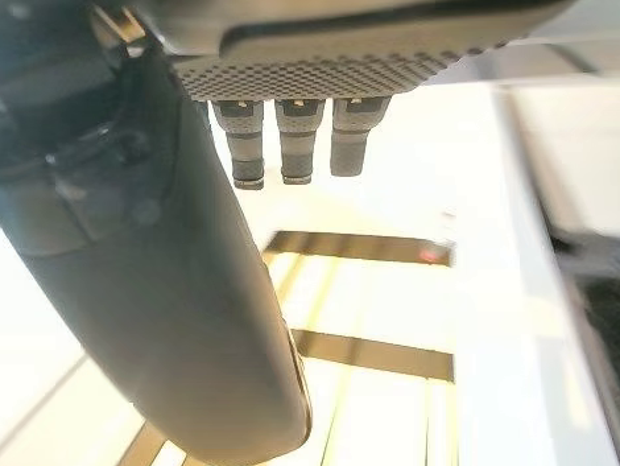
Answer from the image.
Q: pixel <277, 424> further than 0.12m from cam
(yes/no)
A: no
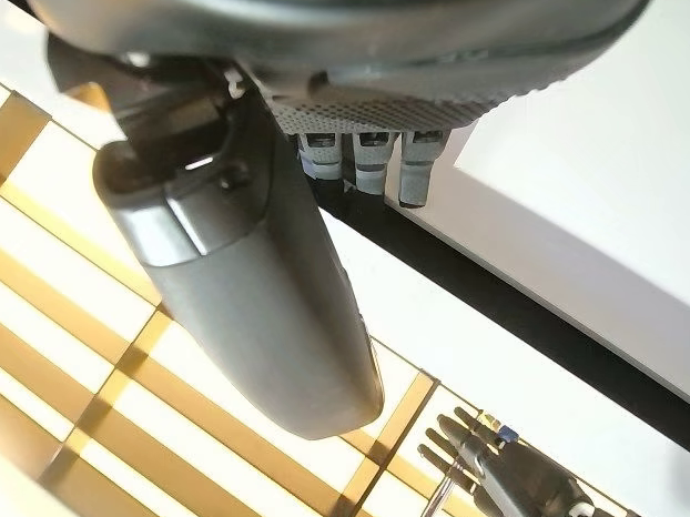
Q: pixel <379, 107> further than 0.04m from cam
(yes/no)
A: yes
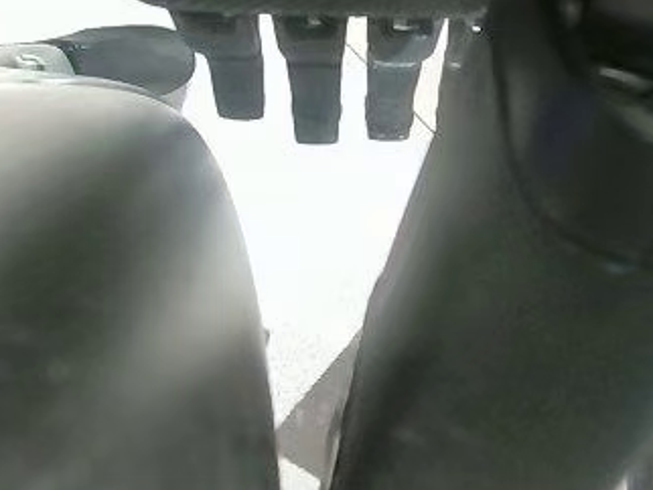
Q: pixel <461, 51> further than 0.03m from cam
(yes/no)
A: yes
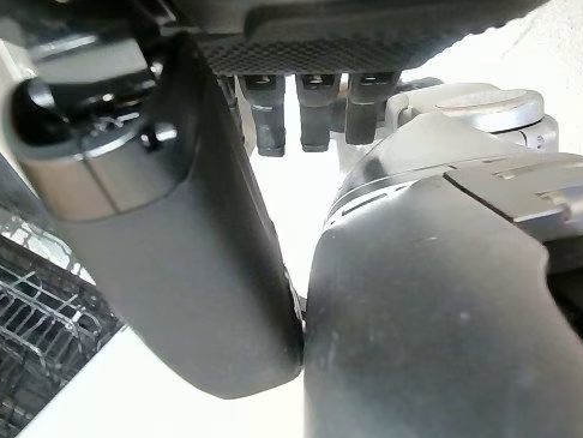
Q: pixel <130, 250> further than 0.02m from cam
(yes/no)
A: yes
